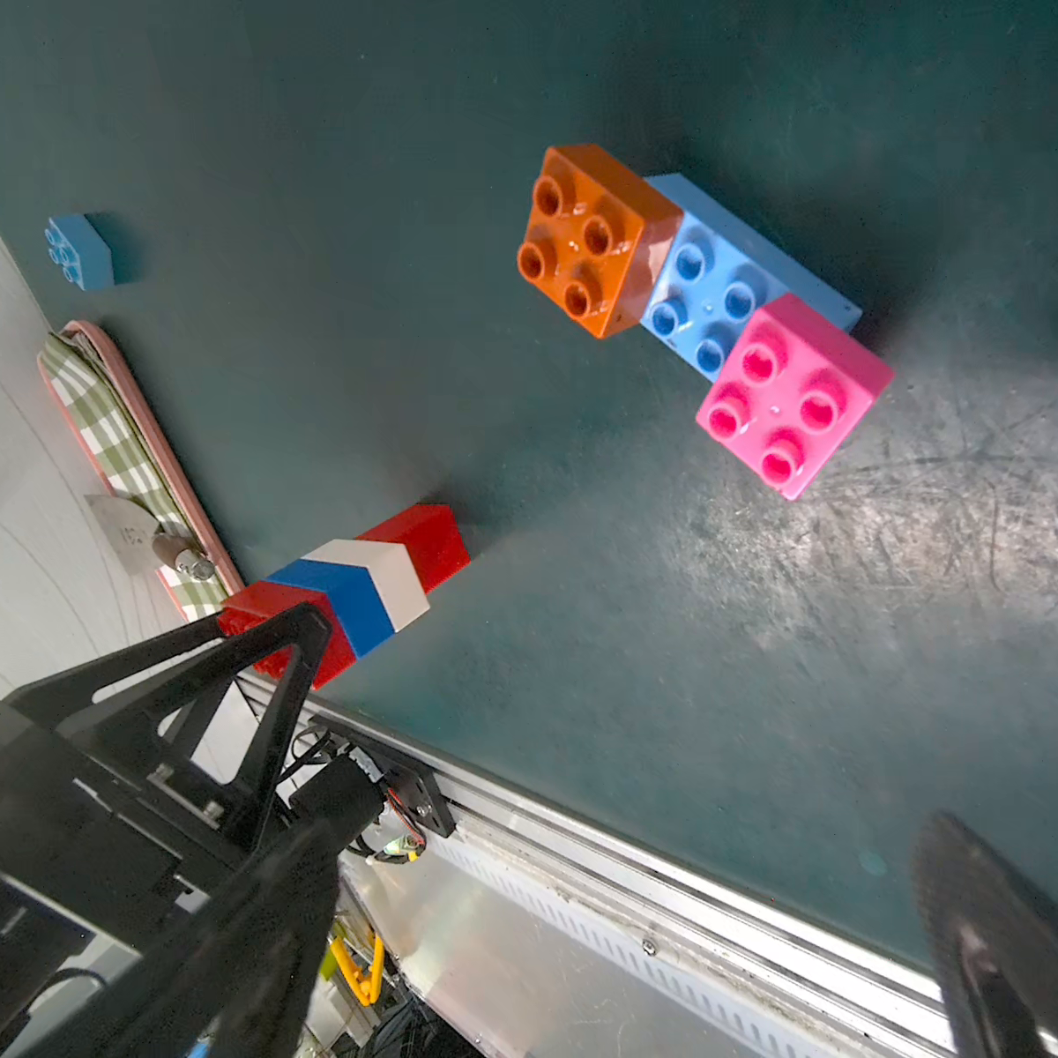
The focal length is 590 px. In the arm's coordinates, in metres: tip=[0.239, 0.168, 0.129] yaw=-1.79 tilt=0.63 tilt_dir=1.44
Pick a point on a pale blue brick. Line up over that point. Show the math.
Pale blue brick: pixel (711, 294)
Where the gripper would land: (845, 529)
Error right in the image ~ -0.041 m
Error up in the image ~ 0.064 m
Image right, in the arm's axes = (cos(yaw), sin(yaw)) = (cos(-1.79), sin(-1.79)) = (-0.217, -0.976)
Image up, in the arm's axes = (-sin(yaw), cos(yaw)) = (0.976, -0.217)
Move = error right * image right + error up * image up = -0.041 * (-0.217, -0.976) + 0.064 * (0.976, -0.217) = (0.071, 0.026) m
New position = tip + move = (0.239, 0.168) + (0.071, 0.026) = (0.310, 0.194) m
Distance to move = sqrt(0.071**2 + 0.026**2) = 0.076 m
Lined up before the move (within 0.02 m)? 0.076 >= 0.02, so no
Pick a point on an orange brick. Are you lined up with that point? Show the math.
Orange brick: pixel (592, 240)
Where the gripper would land: (845, 529)
Error right in the image ~ -0.063 m
Error up in the image ~ 0.076 m
Image right, in the arm's axes = (cos(yaw), sin(yaw)) = (cos(-1.79), sin(-1.79)) = (-0.217, -0.976)
Image up, in the arm's axes = (-sin(yaw), cos(yaw)) = (0.976, -0.217)
Move = error right * image right + error up * image up = -0.063 * (-0.217, -0.976) + 0.076 * (0.976, -0.217) = (0.088, 0.045) m
New position = tip + move = (0.239, 0.168) + (0.088, 0.045) = (0.327, 0.213) m
Distance to move = sqrt(0.088**2 + 0.045**2) = 0.099 m
Lined up (within 0.02 m)? 0.099 >= 0.02, so no
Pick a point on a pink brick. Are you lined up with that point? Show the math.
Pink brick: pixel (792, 392)
Where the gripper would land: (845, 529)
Error right in the image ~ -0.010 m
Error up in the image ~ 0.049 m
Image right, in the arm's axes = (cos(yaw), sin(yaw)) = (cos(-1.79), sin(-1.79)) = (-0.217, -0.976)
Image up, in the arm's axes = (-sin(yaw), cos(yaw)) = (0.976, -0.217)
Move = error right * image right + error up * image up = -0.010 * (-0.217, -0.976) + 0.049 * (0.976, -0.217) = (0.050, -0.001) m
New position = tip + move = (0.239, 0.168) + (0.050, -0.001) = (0.289, 0.167) m
Distance to move = sqrt(0.050**2 + (-0.001)**2) = 0.050 m
Lined up (within 0.02 m)? 0.050 >= 0.02, so no
